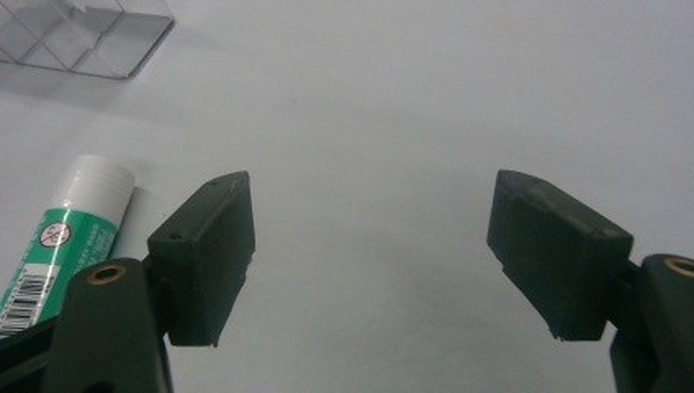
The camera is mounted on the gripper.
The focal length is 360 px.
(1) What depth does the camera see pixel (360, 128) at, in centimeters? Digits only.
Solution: 17
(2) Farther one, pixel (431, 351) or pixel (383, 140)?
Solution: pixel (383, 140)
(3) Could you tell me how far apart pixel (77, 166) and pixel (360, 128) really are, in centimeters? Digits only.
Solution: 12
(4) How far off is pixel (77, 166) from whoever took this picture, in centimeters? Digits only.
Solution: 15
